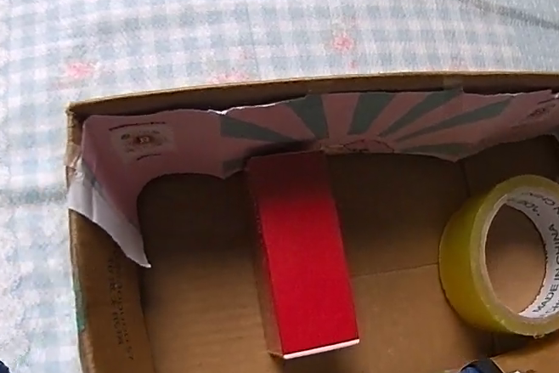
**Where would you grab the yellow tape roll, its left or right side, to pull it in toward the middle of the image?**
left

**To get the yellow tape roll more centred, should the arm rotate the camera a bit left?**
no

